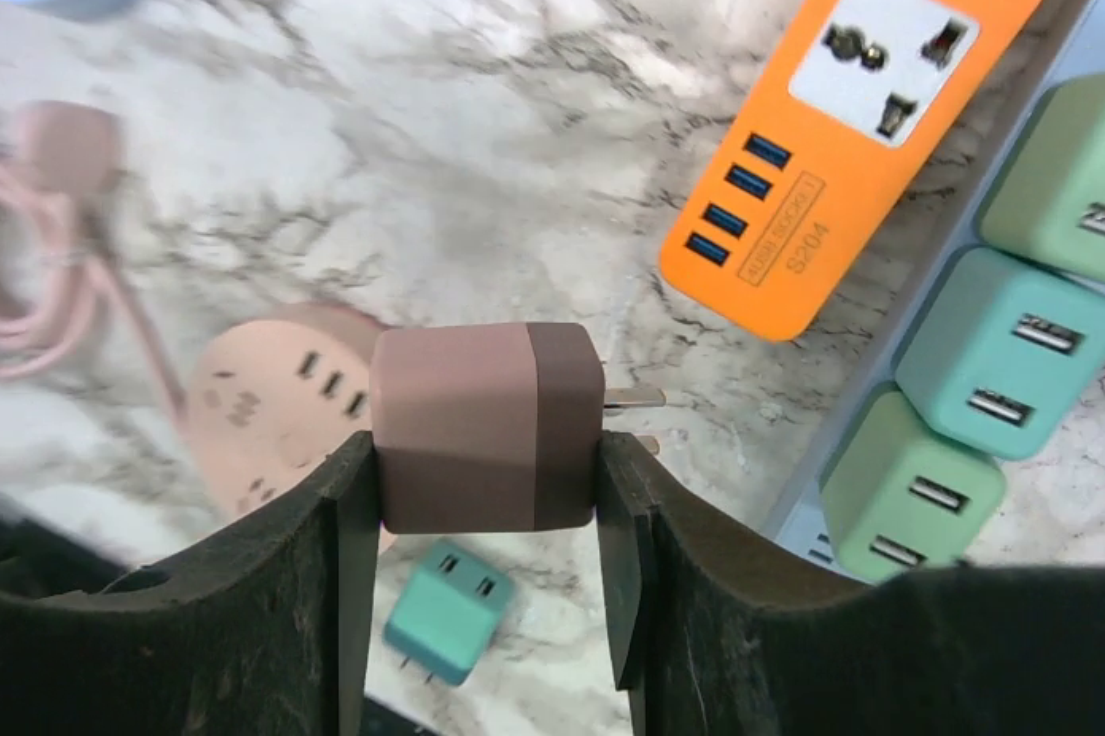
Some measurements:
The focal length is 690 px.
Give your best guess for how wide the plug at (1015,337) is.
Approx. 3.8 cm

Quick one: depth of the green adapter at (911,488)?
Approx. 16.2 cm

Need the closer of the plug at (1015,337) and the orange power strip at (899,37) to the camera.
The plug

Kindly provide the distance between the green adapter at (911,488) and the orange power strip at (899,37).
Approx. 11.3 cm

